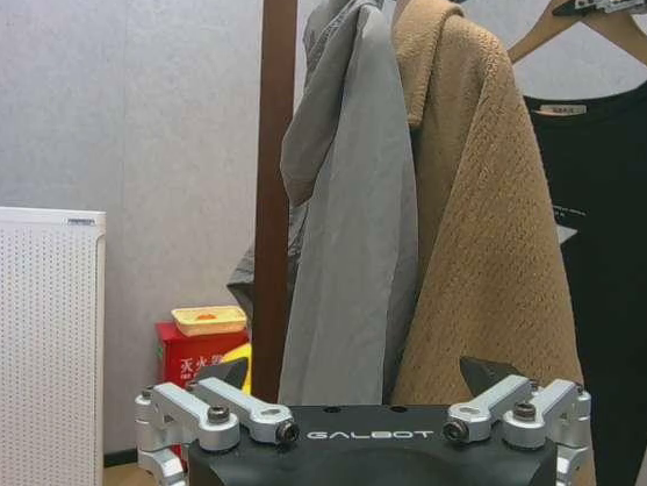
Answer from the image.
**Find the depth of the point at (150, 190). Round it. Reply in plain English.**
Along the camera's viewing axis, the point at (150, 190) is 159 cm out.

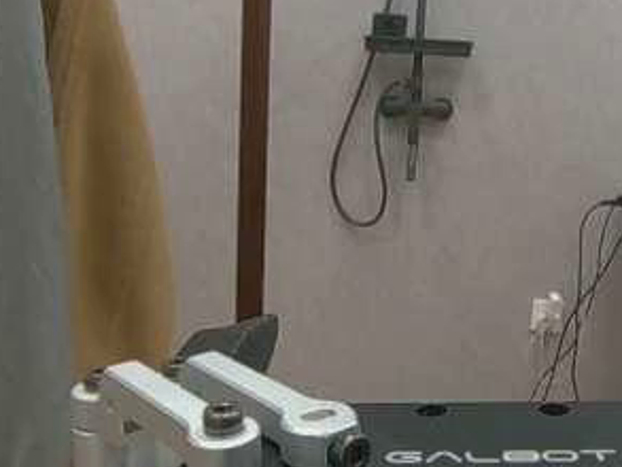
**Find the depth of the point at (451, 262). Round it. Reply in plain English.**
Along the camera's viewing axis, the point at (451, 262) is 206 cm out.

